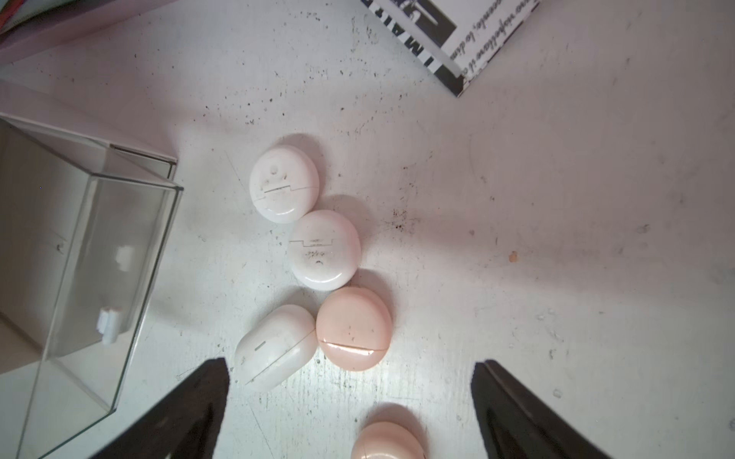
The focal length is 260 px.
Is the smooth white case located at (276, 348) located at the right of the gripper, in this picture? Write 1 for yes and 0 for no.
Answer:
0
What distance is the smooth white case located at (276, 348) from the camera at? A rough figure will do.
Answer:
About 17 centimeters from the camera.
